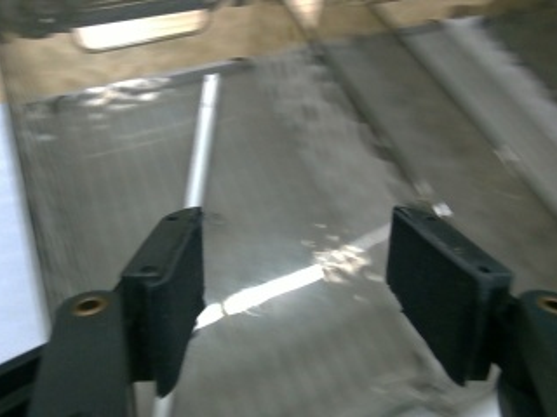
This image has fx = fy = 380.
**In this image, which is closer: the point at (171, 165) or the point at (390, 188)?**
The point at (390, 188) is closer to the camera.

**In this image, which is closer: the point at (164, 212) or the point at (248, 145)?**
The point at (164, 212) is closer to the camera.

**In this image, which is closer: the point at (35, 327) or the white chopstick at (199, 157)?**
The point at (35, 327) is closer to the camera.

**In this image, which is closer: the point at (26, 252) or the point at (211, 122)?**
The point at (26, 252) is closer to the camera.

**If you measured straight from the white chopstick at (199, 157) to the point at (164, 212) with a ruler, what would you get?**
Roughly 43 millimeters.

